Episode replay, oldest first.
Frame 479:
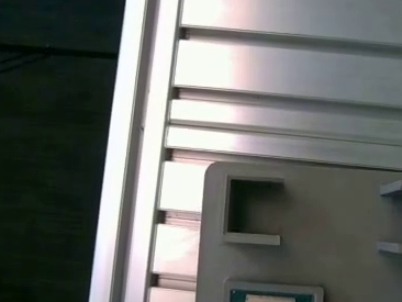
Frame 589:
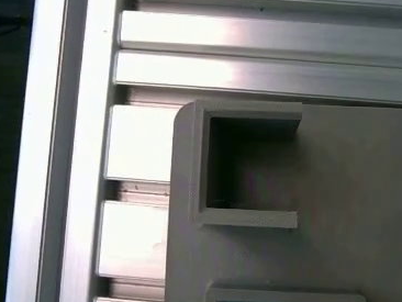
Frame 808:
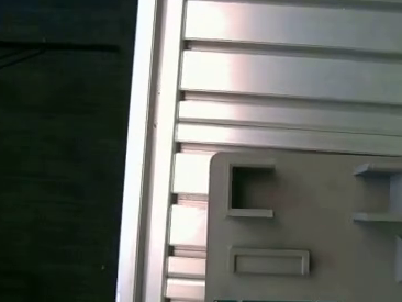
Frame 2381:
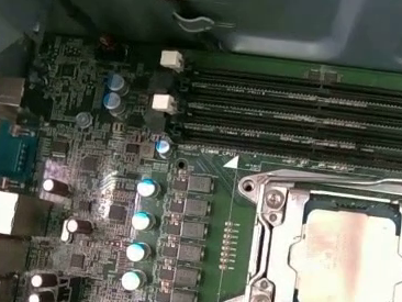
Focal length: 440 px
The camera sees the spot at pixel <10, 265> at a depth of 0.195m.
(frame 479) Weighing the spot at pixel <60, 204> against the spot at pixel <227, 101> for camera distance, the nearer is the spot at pixel <227, 101>.
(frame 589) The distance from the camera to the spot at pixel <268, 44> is 0.184m.
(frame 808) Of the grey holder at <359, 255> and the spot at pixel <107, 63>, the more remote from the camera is the spot at pixel <107, 63>.
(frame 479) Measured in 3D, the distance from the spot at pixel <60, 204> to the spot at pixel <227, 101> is 0.968m.
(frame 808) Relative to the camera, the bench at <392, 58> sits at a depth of 0.329m.
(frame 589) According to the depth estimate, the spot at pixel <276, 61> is 0.182m from the camera.
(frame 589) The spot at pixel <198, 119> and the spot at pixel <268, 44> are 0.064m apart.
